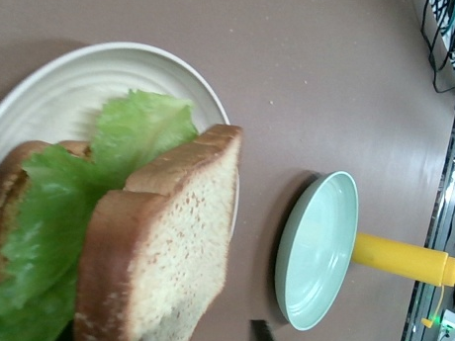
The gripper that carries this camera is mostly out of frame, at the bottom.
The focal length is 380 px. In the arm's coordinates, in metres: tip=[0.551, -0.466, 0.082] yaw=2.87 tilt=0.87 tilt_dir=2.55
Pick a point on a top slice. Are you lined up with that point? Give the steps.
Top slice: pixel (160, 276)
Going straight down, the gripper lands at: (169, 335)
Offset right in the picture ≈ -0.017 m
Offset up in the picture ≈ 0.044 m
Picture right, in the arm's axes = (cos(yaw), sin(yaw)) = (cos(2.87), sin(2.87)) = (-0.963, 0.268)
Picture up, in the arm's axes = (-sin(yaw), cos(yaw)) = (-0.268, -0.963)
Move = offset right * picture right + offset up * picture up = -0.017 * (-0.963, 0.268) + 0.044 * (-0.268, -0.963) = (0.005, -0.047) m
Goal = tip + move = (0.551, -0.466) + (0.005, -0.047) = (0.556, -0.513) m
Distance to move = sqrt(0.005^2 + (-0.047)^2) = 0.047 m
Lined up (within 0.02 m)? 0.047 >= 0.02, so no
